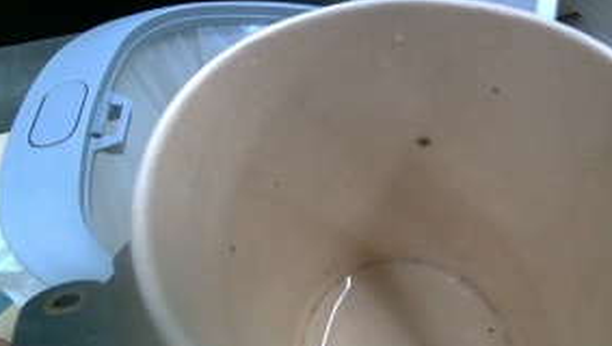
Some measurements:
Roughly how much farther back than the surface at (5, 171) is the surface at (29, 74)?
51.4 inches
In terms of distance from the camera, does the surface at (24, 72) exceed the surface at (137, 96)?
Yes
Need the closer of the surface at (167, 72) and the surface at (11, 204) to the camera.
The surface at (11, 204)
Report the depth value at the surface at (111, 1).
54.8 inches
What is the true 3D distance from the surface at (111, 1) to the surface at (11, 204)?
53.8 inches
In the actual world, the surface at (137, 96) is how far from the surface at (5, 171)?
3.9 inches
